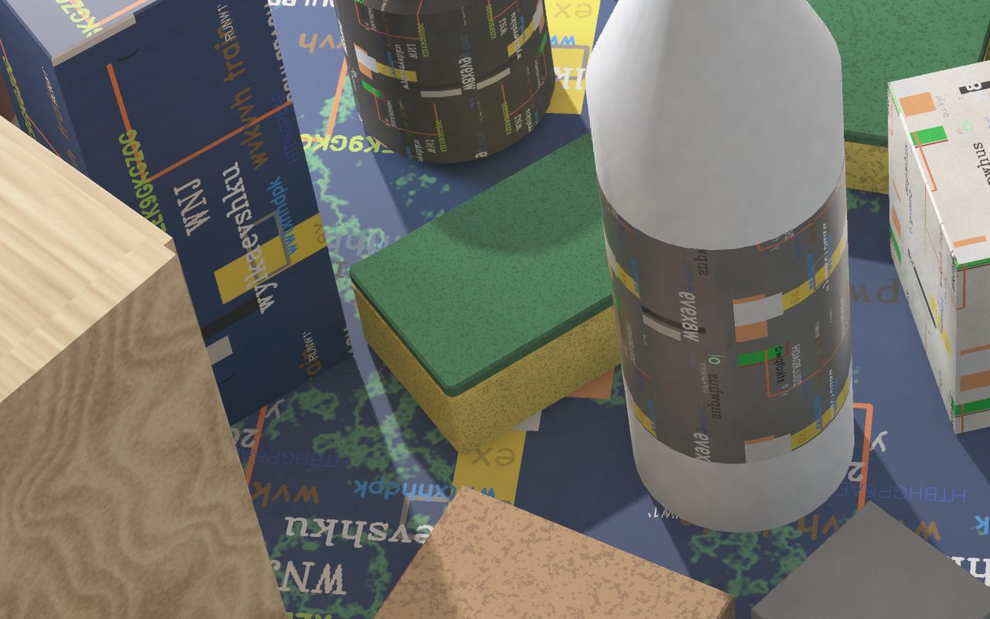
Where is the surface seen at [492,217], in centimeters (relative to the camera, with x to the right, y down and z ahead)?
(-0.1, -3.2, 107.7)

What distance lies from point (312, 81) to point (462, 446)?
19.3 centimetres

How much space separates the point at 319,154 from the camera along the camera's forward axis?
45.62 inches

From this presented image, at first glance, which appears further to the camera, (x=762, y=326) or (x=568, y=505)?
(x=568, y=505)

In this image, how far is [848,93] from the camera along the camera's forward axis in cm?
110.5

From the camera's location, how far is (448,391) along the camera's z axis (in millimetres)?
1034

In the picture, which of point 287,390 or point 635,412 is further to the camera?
point 287,390

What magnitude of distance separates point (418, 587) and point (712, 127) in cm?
19.9

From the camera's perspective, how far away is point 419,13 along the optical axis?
1.08 m

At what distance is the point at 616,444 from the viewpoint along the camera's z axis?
3.478ft

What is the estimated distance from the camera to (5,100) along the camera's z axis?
1120mm

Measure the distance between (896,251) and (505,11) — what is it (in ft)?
0.53

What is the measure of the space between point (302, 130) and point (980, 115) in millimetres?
280

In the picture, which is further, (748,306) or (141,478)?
(748,306)

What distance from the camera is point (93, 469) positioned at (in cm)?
82.5

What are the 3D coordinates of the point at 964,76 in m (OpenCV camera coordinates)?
(0.157, -0.078, 1.025)

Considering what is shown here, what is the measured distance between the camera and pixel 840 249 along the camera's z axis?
3.120ft
